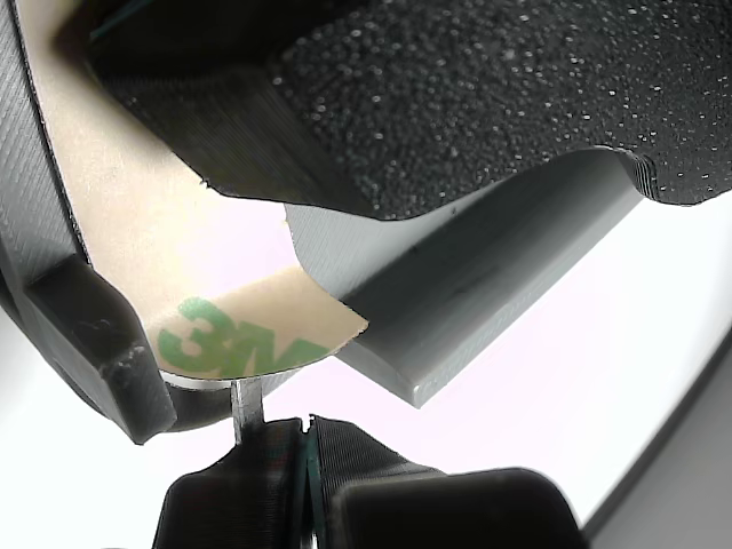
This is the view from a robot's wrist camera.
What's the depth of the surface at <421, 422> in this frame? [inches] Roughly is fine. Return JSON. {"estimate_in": 11}
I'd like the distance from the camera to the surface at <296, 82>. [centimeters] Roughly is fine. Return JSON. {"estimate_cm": 6}
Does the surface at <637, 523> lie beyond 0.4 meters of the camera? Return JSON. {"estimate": true}
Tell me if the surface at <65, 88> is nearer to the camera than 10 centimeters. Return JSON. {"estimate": true}
